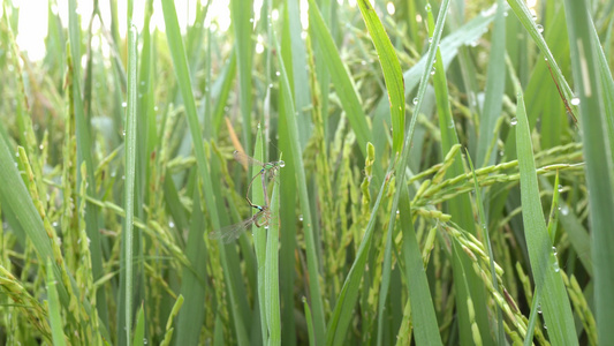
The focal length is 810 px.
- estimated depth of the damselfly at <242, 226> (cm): 27.6
